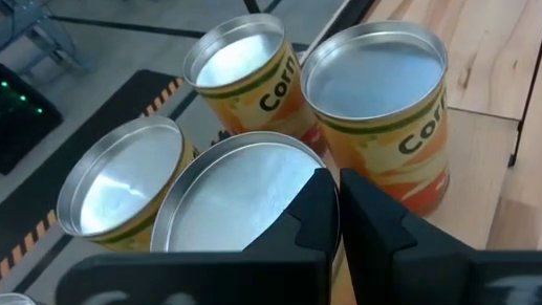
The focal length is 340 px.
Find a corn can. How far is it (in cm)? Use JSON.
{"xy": [374, 69], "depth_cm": 16.3}
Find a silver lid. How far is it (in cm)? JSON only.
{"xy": [120, 174], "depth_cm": 16.6}
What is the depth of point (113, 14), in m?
3.00
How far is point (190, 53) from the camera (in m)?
0.22
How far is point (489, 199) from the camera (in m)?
0.20
